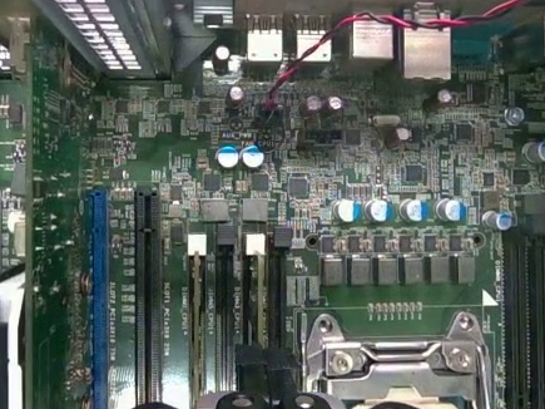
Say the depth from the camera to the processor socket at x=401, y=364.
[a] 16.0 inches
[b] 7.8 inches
[b] 7.8 inches
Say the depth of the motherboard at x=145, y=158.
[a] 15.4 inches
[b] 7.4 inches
[b] 7.4 inches
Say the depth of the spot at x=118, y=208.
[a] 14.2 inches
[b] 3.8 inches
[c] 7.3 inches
[c] 7.3 inches
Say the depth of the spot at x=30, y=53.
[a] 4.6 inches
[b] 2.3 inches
[a] 4.6 inches
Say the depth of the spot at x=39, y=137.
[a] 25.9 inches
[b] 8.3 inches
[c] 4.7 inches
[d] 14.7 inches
[c] 4.7 inches
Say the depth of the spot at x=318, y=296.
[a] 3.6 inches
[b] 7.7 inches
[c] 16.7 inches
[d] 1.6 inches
[b] 7.7 inches
